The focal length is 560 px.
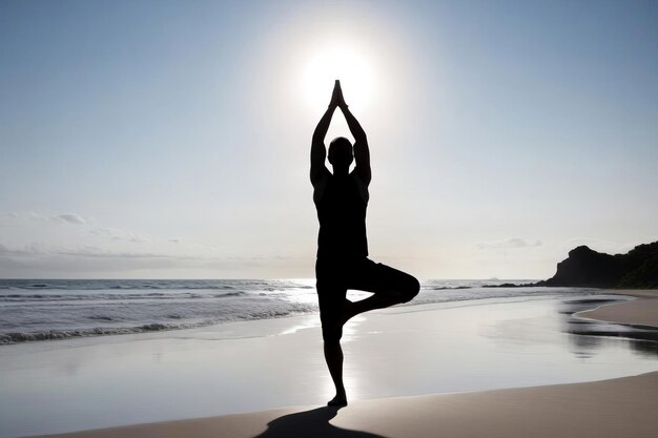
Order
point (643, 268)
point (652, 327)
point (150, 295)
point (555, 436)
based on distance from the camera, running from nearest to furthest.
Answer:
point (555, 436) < point (652, 327) < point (150, 295) < point (643, 268)

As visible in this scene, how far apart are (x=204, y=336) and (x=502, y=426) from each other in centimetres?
909

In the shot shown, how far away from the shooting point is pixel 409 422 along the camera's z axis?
4.25 metres

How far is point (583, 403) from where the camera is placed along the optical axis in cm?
484

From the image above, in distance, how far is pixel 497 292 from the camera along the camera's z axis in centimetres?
5344

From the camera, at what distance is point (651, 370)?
7133mm

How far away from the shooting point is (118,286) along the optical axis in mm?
63562

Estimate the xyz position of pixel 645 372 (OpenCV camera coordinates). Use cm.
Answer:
(392, 190, 691)

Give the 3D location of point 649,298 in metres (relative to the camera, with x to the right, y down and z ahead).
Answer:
(19.37, 4.84, 33.81)

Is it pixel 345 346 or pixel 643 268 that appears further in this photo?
pixel 643 268

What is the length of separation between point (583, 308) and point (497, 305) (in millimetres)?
4358

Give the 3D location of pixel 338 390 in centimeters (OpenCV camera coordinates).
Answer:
(9, 150, 490)

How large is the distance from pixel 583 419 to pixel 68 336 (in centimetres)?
1099

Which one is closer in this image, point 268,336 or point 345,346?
point 345,346

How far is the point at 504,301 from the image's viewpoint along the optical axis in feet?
105

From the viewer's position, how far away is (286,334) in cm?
1266

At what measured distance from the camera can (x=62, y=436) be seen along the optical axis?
4.02 metres

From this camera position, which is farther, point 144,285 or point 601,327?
point 144,285

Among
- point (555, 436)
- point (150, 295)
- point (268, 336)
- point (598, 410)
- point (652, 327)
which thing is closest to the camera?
point (555, 436)

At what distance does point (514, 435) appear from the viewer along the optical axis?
12.5 feet

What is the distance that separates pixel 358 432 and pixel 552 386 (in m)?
2.74

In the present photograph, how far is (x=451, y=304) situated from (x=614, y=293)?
27934 millimetres

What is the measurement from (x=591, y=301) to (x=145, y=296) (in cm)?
2801
